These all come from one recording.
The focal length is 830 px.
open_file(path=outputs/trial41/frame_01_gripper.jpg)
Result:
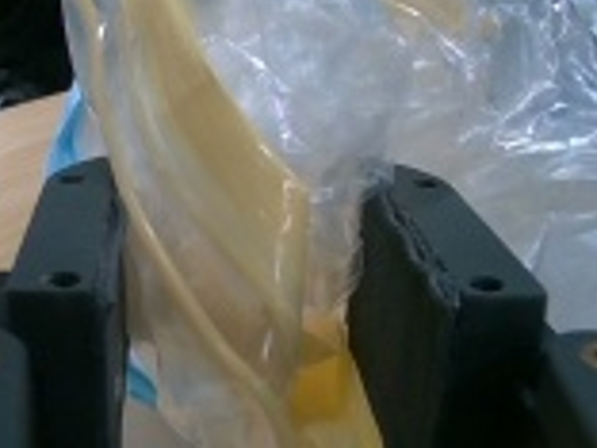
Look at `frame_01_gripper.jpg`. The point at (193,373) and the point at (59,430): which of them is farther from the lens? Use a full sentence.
For the point at (193,373) versus the point at (59,430), the deeper object is the point at (193,373).
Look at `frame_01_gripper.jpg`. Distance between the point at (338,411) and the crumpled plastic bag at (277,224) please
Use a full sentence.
The direct distance between the point at (338,411) and the crumpled plastic bag at (277,224) works out to 2.7 centimeters.
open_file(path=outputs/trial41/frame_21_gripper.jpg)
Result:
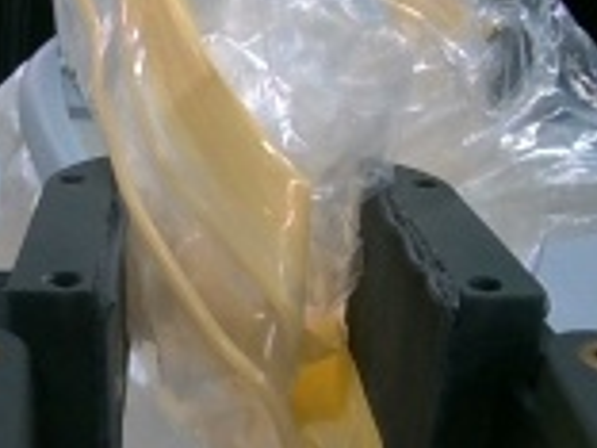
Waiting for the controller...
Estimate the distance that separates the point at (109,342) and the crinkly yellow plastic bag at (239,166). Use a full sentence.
The crinkly yellow plastic bag at (239,166) lies at a distance from the point at (109,342) of about 3.1 centimeters.
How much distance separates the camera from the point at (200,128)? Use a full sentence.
The range from the camera to the point at (200,128) is 10.5 centimeters.
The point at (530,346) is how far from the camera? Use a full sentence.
Relative to the camera, the point at (530,346) sits at a depth of 8.4 centimeters.
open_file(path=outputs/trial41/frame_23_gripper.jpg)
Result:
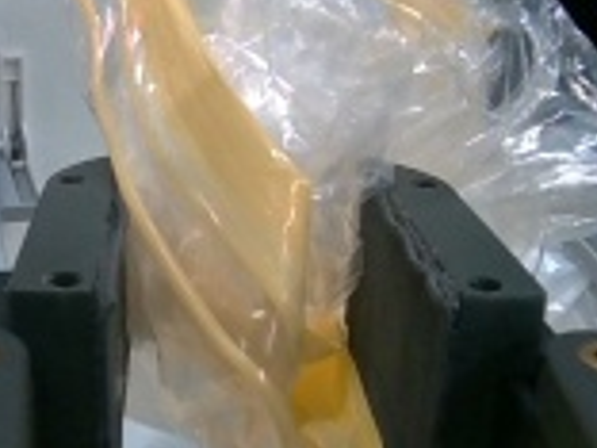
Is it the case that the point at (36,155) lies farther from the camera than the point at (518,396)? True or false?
True.
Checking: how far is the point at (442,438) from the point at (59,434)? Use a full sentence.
The estimated distance from the point at (59,434) to the point at (442,438) is 3.8 centimeters.
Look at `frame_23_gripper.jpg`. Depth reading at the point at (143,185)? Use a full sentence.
Relative to the camera, the point at (143,185) sits at a depth of 10.5 centimeters.
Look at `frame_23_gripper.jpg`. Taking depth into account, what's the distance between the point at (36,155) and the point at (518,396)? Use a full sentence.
Between the point at (36,155) and the point at (518,396), the distance is 19.1 centimeters.
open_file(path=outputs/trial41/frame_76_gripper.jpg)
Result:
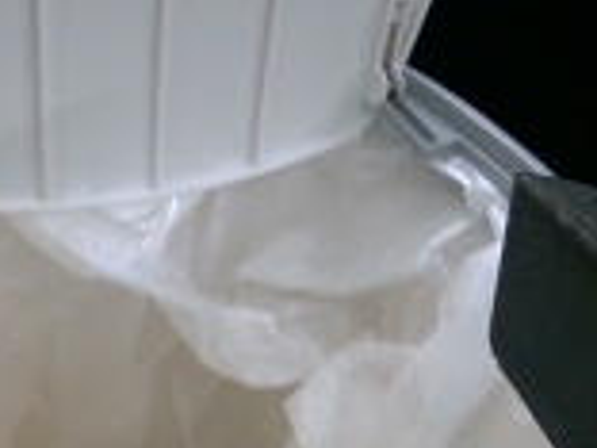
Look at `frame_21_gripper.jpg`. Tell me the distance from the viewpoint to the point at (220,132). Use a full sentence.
The photo places the point at (220,132) at a depth of 10.5 centimeters.
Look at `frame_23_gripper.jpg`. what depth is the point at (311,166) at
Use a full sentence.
The photo places the point at (311,166) at a depth of 11.1 centimeters.
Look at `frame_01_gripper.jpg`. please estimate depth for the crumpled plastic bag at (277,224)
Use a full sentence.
The camera is separated from the crumpled plastic bag at (277,224) by 10.4 centimeters.
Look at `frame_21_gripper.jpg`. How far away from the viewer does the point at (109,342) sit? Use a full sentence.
The depth of the point at (109,342) is 8.4 centimeters.
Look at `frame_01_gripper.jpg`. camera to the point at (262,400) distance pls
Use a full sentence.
The camera sees the point at (262,400) at a depth of 10.6 centimeters.
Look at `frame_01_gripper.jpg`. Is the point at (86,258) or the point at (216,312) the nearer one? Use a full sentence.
Depth-wise, of the point at (86,258) and the point at (216,312), the nearer is the point at (86,258).
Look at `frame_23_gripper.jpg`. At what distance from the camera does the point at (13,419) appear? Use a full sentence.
The distance from the camera to the point at (13,419) comes out to 6.4 centimeters.
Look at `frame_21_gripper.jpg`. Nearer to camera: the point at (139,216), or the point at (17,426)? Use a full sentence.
The nearer to the camera, of the point at (139,216) and the point at (17,426), is the point at (17,426).
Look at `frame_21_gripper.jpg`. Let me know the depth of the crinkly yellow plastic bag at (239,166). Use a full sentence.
Relative to the camera, the crinkly yellow plastic bag at (239,166) sits at a depth of 10.5 centimeters.
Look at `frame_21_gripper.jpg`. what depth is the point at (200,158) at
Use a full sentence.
Relative to the camera, the point at (200,158) sits at a depth of 10.5 centimeters.
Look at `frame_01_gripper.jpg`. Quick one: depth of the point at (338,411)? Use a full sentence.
The point at (338,411) is at a depth of 11.1 centimeters.
